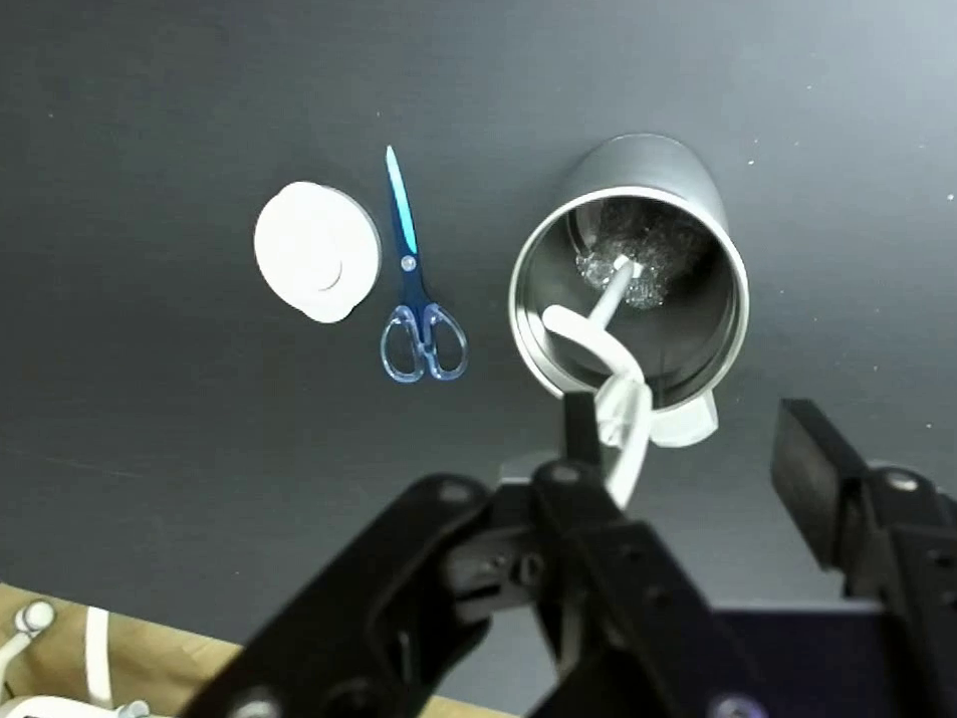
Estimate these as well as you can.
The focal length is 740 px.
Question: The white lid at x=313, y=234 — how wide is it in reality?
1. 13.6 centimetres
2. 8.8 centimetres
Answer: 2

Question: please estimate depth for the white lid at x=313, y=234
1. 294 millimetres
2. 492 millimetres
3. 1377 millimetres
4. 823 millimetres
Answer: 2

